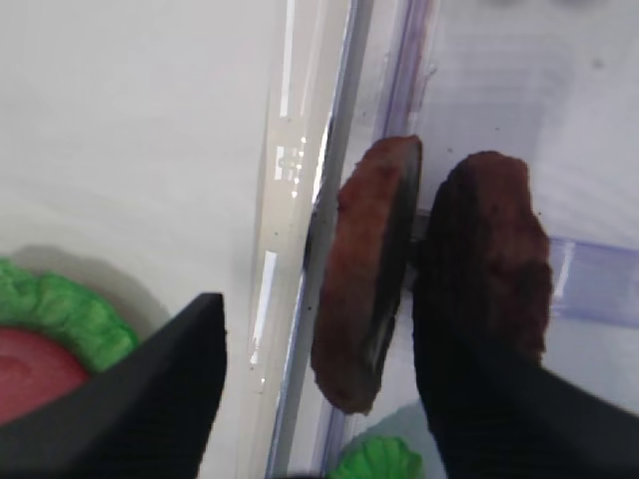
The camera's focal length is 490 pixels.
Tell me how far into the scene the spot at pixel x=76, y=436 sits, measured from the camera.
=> 6.1 centimeters.
